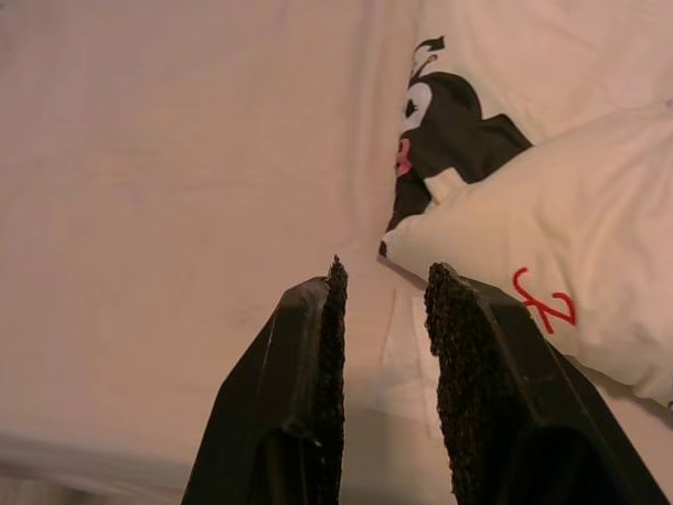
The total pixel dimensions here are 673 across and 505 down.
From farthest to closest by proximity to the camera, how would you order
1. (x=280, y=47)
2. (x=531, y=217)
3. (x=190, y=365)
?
(x=280, y=47)
(x=190, y=365)
(x=531, y=217)

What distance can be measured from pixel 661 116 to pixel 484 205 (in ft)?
0.480

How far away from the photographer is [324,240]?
0.402 metres

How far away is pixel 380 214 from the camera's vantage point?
1.336ft

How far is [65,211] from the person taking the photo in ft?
1.473

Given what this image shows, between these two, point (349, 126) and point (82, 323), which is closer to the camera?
point (82, 323)

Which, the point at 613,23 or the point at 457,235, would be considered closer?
the point at 457,235

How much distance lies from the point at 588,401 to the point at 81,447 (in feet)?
1.353

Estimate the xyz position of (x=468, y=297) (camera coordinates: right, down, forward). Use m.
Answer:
(0.025, 0.008, 0.083)

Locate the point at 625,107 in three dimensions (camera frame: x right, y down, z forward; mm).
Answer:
(247, -124, 375)

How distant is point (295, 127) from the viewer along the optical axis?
47.1cm

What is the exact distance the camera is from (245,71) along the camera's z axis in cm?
52.3

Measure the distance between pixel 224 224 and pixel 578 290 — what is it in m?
0.299

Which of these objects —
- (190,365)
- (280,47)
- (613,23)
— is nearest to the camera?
(190,365)

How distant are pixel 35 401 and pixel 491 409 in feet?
1.353

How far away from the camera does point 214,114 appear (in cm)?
49.3

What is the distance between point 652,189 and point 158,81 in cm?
50.8

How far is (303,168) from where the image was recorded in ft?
1.455

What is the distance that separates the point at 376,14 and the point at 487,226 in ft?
1.217

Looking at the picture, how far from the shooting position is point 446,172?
1.208 feet

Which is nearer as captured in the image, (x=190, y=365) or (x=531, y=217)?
(x=531, y=217)

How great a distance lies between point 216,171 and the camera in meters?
0.454

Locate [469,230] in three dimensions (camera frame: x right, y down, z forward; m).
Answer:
(0.093, -0.015, 0.309)
